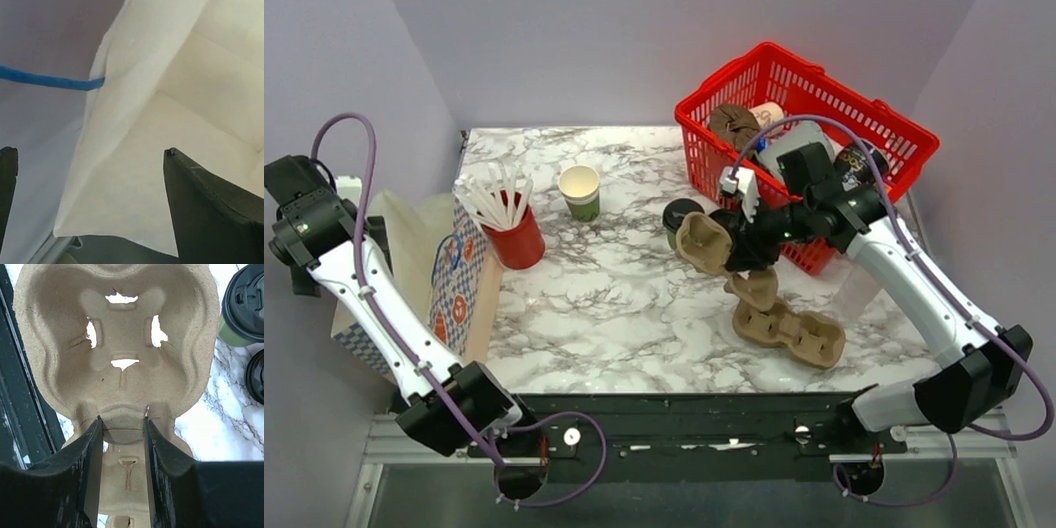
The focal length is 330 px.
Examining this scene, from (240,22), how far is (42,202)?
329mm

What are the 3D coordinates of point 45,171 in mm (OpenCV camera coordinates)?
(-95, 43, 351)

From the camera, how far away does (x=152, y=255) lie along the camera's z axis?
0.555m

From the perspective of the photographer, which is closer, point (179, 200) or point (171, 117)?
point (179, 200)

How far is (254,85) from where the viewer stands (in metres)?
0.394

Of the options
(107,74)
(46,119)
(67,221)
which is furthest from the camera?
(46,119)

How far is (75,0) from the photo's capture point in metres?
0.186

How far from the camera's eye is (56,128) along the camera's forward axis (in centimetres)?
30.5

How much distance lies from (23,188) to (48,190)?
0.322 feet

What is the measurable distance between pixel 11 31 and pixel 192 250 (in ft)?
0.413

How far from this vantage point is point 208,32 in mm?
388

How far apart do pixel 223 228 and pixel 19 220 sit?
341mm

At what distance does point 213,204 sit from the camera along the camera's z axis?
0.085 meters

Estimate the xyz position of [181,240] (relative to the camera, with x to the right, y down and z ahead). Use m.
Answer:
(0.017, 0.038, 0.119)

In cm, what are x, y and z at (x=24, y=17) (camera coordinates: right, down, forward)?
(-5.4, -5.7, 15.6)

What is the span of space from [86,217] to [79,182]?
2.9cm

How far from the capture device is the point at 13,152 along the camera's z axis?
13.8 centimetres

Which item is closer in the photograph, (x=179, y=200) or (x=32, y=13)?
(x=179, y=200)

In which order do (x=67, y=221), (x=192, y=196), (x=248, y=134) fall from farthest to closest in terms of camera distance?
(x=248, y=134), (x=67, y=221), (x=192, y=196)

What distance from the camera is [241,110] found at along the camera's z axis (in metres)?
0.412

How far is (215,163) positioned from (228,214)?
31.1 cm

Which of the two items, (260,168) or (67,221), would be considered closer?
(67,221)

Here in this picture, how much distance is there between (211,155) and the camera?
1.261ft
